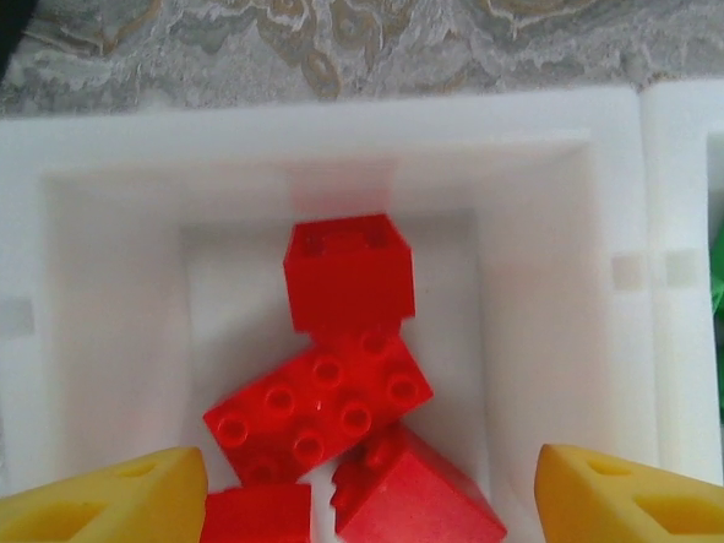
> In image coordinates, must the red rectangular plastic brick @ (349,385) move up or down to reach the red lego @ (412,514)?
down
> Which sideways direction, as seen in the image, moves the gripper away from the red lego @ (412,514)?
left
